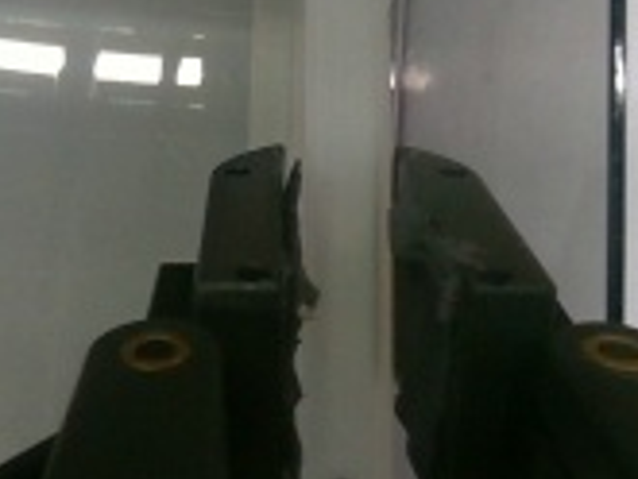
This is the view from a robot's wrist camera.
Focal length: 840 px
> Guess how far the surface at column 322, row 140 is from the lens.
Roughly 9.1 cm.
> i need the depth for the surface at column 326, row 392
It's about 9.0 cm away.
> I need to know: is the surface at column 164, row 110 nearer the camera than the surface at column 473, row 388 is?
No.
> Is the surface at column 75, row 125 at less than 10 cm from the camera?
No.
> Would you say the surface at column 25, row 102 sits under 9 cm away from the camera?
No.
